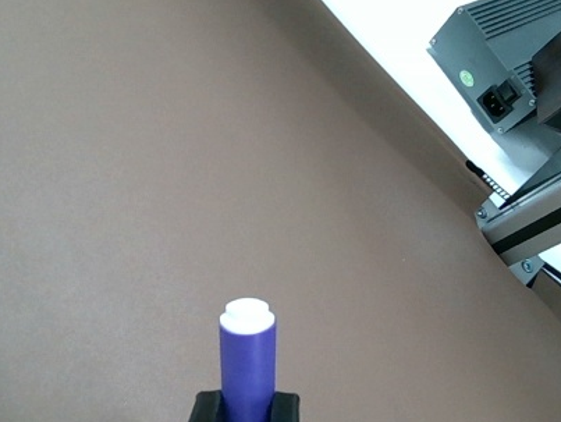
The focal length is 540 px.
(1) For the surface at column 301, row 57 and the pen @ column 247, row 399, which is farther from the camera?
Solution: the surface at column 301, row 57
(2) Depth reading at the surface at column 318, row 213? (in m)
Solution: ~0.407 m
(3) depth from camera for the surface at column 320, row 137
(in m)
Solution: ~0.438 m
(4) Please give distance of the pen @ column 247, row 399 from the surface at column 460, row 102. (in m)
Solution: ~0.445 m
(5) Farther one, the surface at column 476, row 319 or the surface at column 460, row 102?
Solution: the surface at column 460, row 102
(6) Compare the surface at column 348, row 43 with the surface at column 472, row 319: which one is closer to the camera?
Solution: the surface at column 472, row 319
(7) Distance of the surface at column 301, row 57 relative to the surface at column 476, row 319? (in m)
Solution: ~0.259 m
